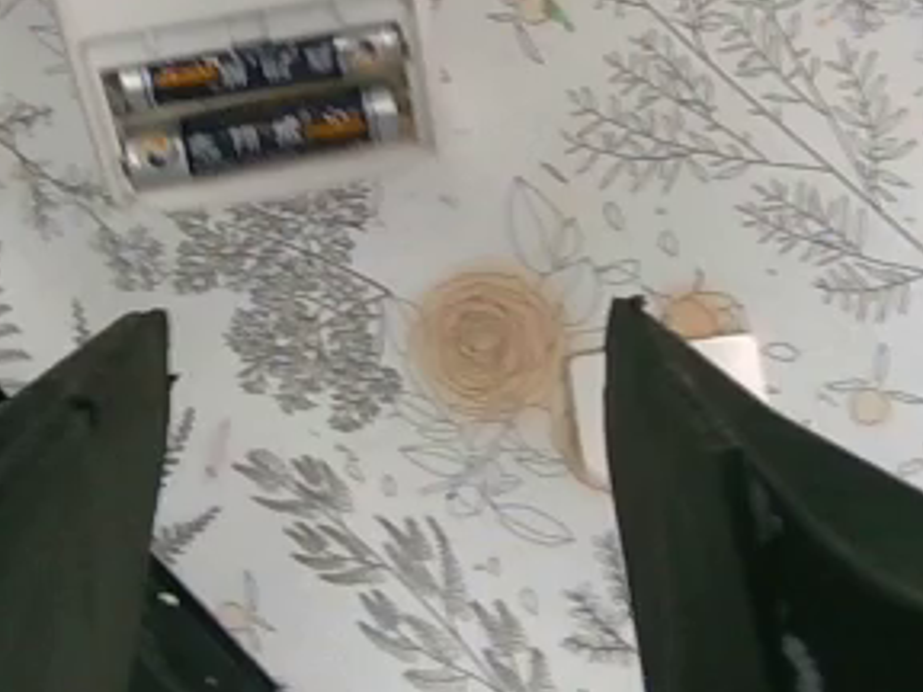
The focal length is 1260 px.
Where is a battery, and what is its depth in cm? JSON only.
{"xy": [350, 52], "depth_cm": 18.5}
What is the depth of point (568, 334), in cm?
32.7
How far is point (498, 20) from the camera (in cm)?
32.6
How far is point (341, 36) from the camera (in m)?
0.184
